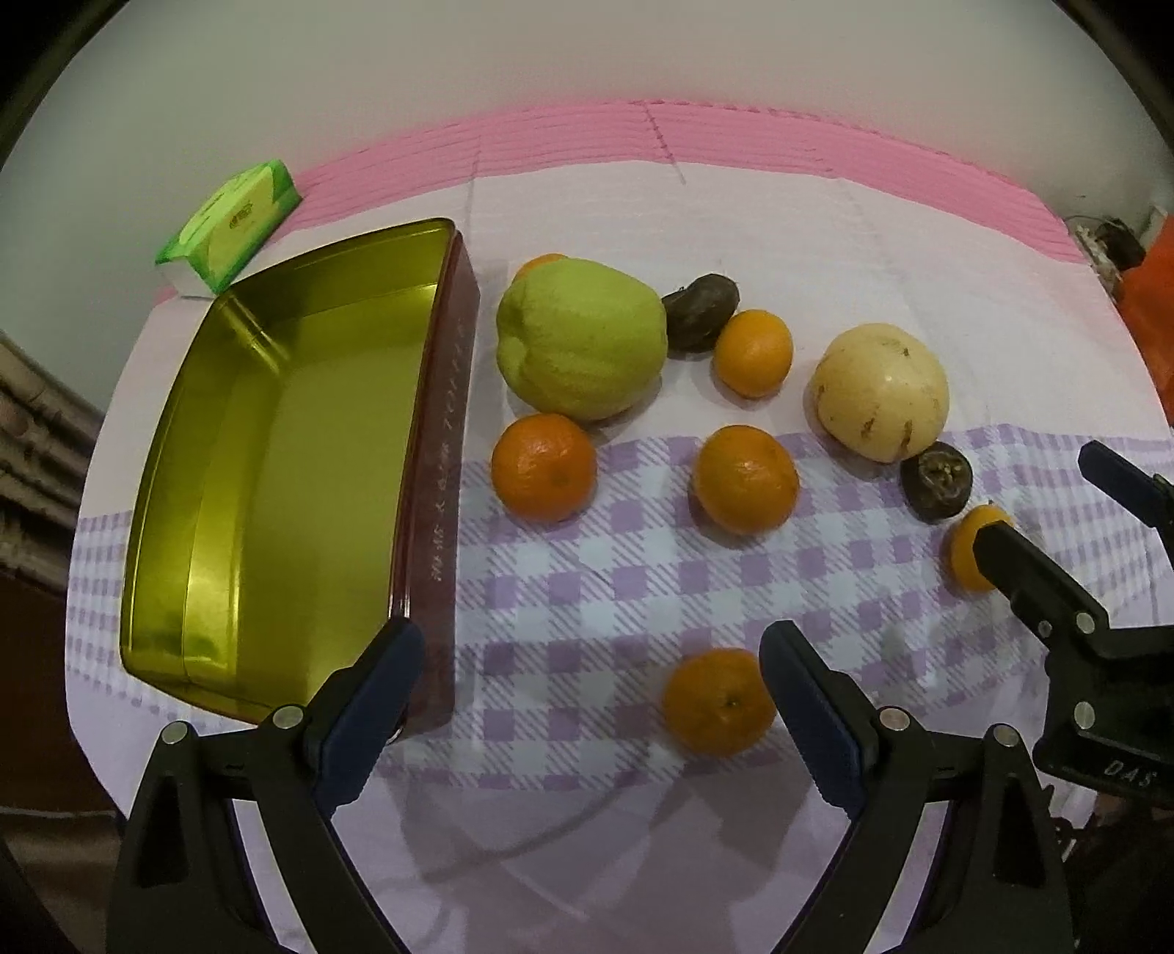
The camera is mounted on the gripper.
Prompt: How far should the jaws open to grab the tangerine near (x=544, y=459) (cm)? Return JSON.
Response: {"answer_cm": 3.9}

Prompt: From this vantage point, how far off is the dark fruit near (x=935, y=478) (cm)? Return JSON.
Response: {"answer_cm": 16.0}

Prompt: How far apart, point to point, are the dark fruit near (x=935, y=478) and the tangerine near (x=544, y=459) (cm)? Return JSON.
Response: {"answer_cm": 17.3}

